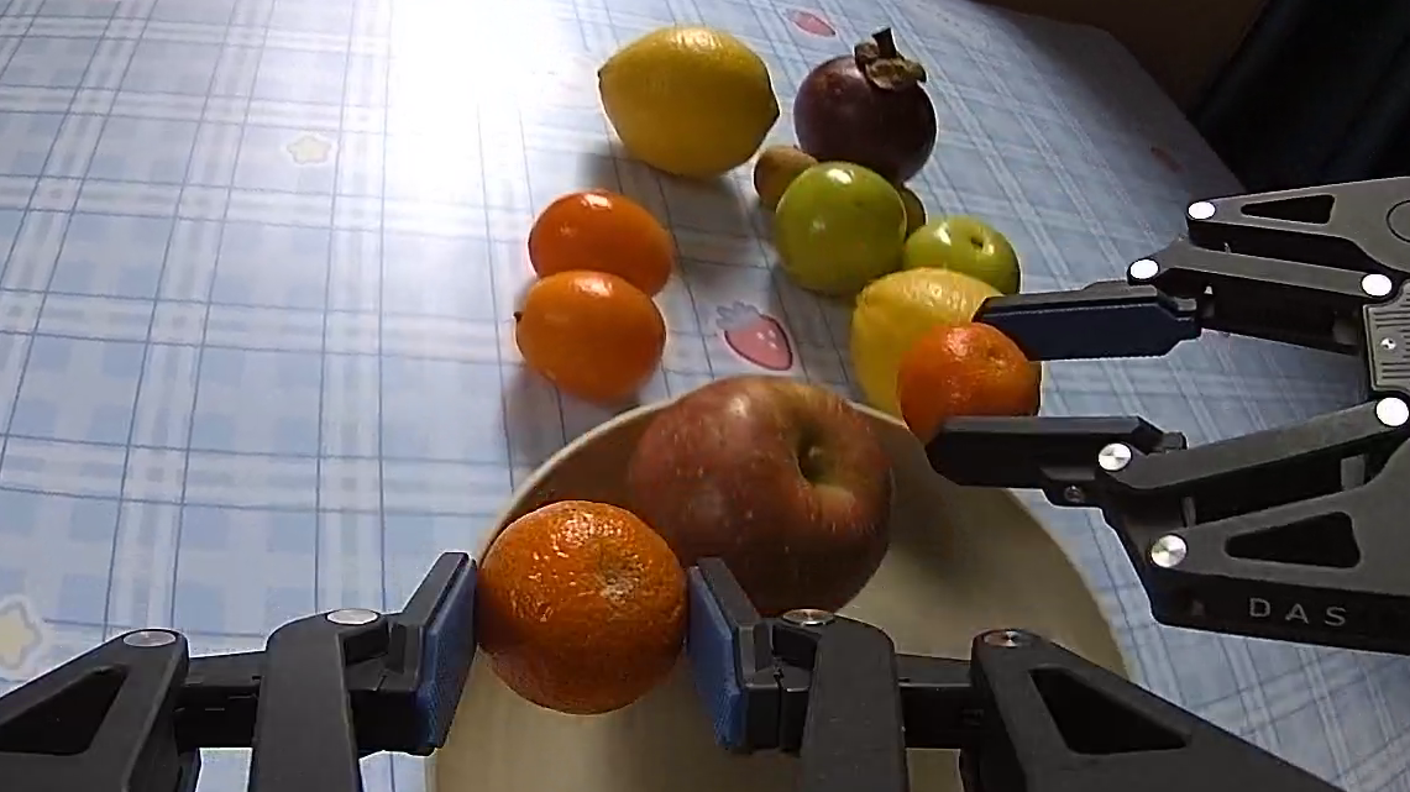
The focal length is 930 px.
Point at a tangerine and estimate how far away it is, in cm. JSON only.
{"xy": [585, 603], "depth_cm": 13.5}
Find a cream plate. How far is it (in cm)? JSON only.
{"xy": [1030, 597], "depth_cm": 23.5}
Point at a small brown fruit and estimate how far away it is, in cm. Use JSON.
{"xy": [782, 171], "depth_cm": 33.3}
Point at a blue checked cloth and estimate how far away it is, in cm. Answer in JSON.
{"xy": [103, 214], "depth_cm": 26.1}
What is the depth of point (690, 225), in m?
0.327
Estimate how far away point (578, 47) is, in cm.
38.5
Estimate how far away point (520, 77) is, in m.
0.359
